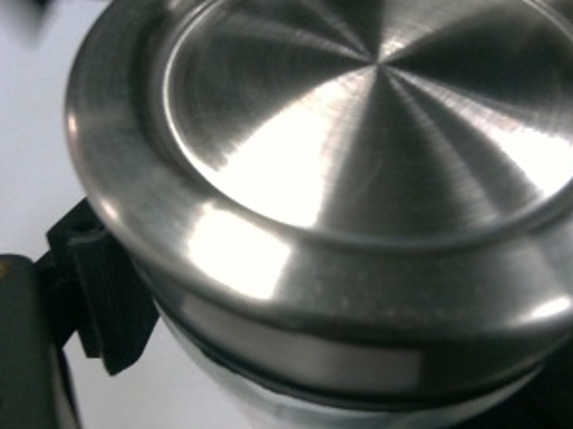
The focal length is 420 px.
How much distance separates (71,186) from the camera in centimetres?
29.8

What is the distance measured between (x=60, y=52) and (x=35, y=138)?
0.357ft

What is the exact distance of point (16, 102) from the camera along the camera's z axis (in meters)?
0.34

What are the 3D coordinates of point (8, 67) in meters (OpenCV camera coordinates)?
(-0.232, -0.123, 0.369)

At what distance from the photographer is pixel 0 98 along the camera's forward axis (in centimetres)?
34.6

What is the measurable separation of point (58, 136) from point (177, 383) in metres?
0.21

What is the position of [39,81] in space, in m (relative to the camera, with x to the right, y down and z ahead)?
(-0.203, -0.110, 0.361)

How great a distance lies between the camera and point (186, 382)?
22.6cm

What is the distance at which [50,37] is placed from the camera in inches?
15.68

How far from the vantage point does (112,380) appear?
22.6 centimetres

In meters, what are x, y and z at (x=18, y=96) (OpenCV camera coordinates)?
(-0.212, -0.094, 0.348)

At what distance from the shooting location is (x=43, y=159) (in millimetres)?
312

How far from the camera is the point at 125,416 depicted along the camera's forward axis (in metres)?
0.22

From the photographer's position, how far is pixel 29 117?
33.6 cm
